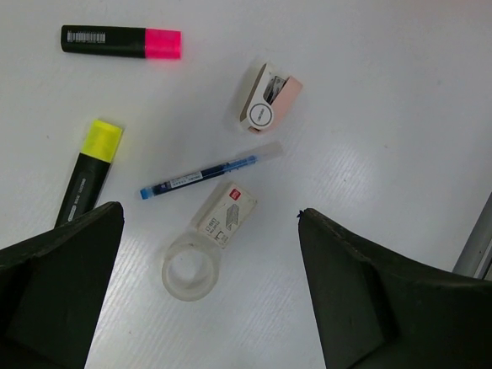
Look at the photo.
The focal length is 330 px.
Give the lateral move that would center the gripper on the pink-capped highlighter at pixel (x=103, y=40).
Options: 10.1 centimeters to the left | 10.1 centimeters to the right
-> 10.1 centimeters to the left
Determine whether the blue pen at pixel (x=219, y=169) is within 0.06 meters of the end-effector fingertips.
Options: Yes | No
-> No
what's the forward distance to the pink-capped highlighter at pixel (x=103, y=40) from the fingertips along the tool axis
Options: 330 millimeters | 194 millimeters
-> 194 millimeters
